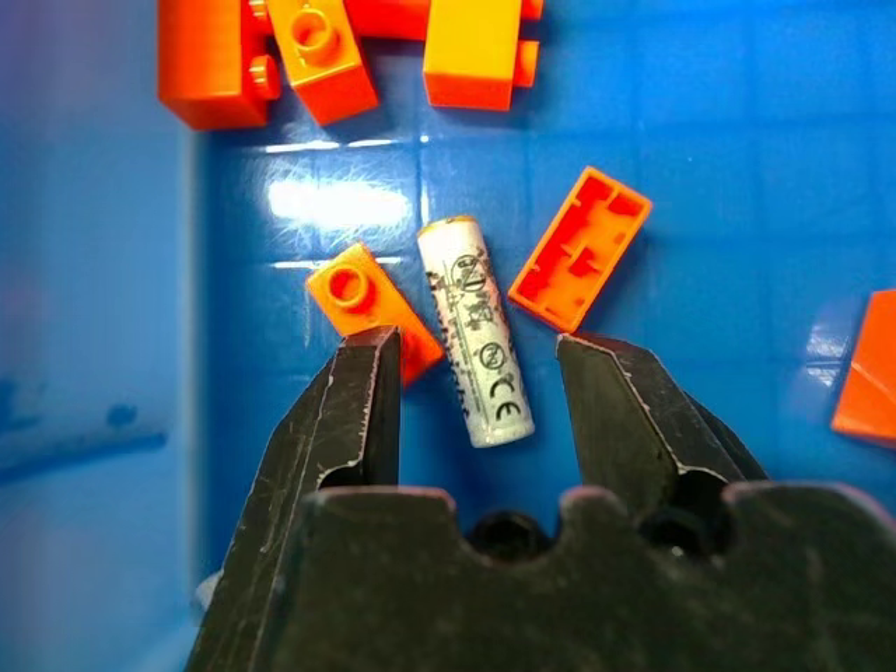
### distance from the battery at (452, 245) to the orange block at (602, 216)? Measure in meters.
0.032 m

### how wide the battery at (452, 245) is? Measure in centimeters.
1.4 cm

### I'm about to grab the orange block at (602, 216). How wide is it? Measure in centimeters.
1.5 cm

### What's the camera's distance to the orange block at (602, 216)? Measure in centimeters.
11.7 cm

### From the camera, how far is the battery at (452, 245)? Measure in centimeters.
11.7 cm

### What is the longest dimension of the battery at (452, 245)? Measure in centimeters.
4.8 cm

